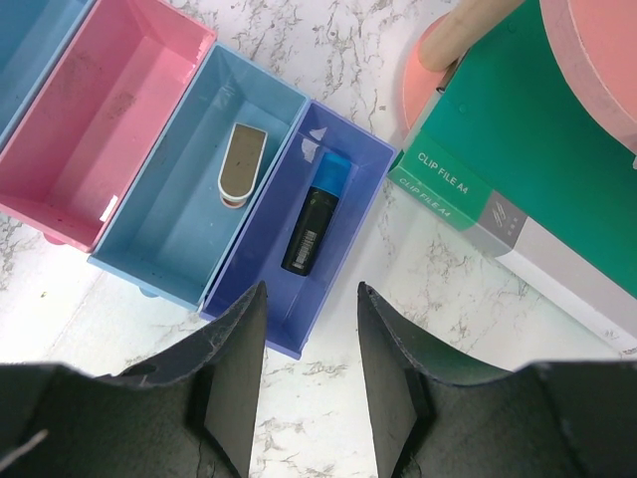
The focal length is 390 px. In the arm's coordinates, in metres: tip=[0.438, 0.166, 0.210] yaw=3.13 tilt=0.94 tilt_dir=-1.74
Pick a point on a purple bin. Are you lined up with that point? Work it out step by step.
Purple bin: at (297, 298)
Where the gripper would land if lowered vertically: (267, 276)
Error right in the picture ≈ 0.025 m
Error up in the picture ≈ -0.019 m
Picture right, in the arm's axes = (cos(yaw), sin(yaw)) = (cos(3.13), sin(3.13)) = (-1.000, 0.012)
Picture up, in the arm's axes = (-sin(yaw), cos(yaw)) = (-0.012, -1.000)
Move = error right × picture right + error up × picture up = 0.025 × (-1.000, 0.012) + (-0.019) × (-0.012, -1.000) = (-0.025, 0.019) m
Target = tip + move = (0.438, 0.166) + (-0.025, 0.019) = (0.413, 0.185) m
Length of the move = √((-0.025)² + 0.019²) = 0.031 m
Lined up (within 0.02 m)? 0.031 ≥ 0.02, so no
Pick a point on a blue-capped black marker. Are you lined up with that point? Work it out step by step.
Blue-capped black marker: at (328, 184)
Where the gripper would land if lowered vertically: (267, 276)
Error right in the picture ≈ 0.049 m
Error up in the picture ≈ 0.078 m
Picture right, in the arm's axes = (cos(yaw), sin(yaw)) = (cos(3.13), sin(3.13)) = (-1.000, 0.012)
Picture up, in the arm's axes = (-sin(yaw), cos(yaw)) = (-0.012, -1.000)
Move = error right × picture right + error up × picture up = 0.049 × (-1.000, 0.012) + 0.078 × (-0.012, -1.000) = (-0.050, -0.077) m
Target = tip + move = (0.438, 0.166) + (-0.050, -0.077) = (0.388, 0.089) m
Length of the move = √((-0.050)² + (-0.077)²) = 0.092 m
Lined up (within 0.02 m)? 0.092 ≥ 0.02, so no
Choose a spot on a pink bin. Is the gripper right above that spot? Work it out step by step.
Pink bin: at (72, 159)
Where the gripper would land if lowered vertically: (267, 276)
Error right in the picture ≈ -0.155 m
Error up in the picture ≈ 0.093 m
Picture right, in the arm's axes = (cos(yaw), sin(yaw)) = (cos(3.13), sin(3.13)) = (-1.000, 0.012)
Picture up, in the arm's axes = (-sin(yaw), cos(yaw)) = (-0.012, -1.000)
Move = error right × picture right + error up × picture up = -0.155 × (-1.000, 0.012) + 0.093 × (-0.012, -1.000) = (0.154, -0.095) m
Target = tip + move = (0.438, 0.166) + (0.154, -0.095) = (0.592, 0.071) m
Length of the move = √(0.154² + (-0.095)²) = 0.181 m
Lined up (within 0.02 m)? 0.181 ≥ 0.02, so no
